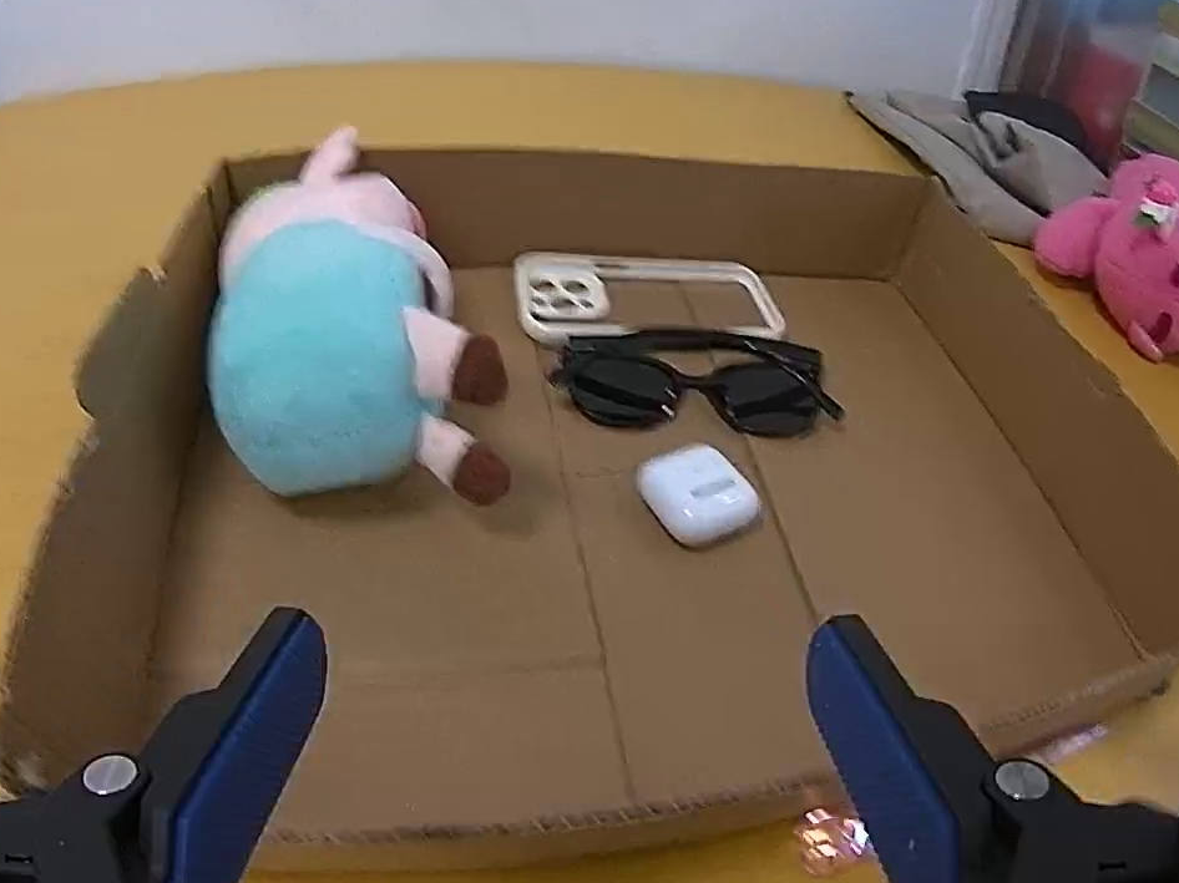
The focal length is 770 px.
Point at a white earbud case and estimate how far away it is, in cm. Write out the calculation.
Location: (697, 495)
Edges: (676, 448), (723, 542)
Apparent size = sqrt((723 - 676)^2 + (542 - 448)^2) = 105 px
Physical size ≈ 4.4 cm
Distance = focal length * physical size / apparent size = 770 * 4.4 / 105 = 32.3 cm
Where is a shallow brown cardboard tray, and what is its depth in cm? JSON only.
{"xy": [1032, 345], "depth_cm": 35.2}
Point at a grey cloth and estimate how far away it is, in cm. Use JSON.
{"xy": [972, 146], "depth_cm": 65.7}
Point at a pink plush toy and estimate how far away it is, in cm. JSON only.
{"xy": [1159, 257], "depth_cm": 45.1}
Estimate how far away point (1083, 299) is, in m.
0.532
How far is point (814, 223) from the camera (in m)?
0.474
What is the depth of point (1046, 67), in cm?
82.2
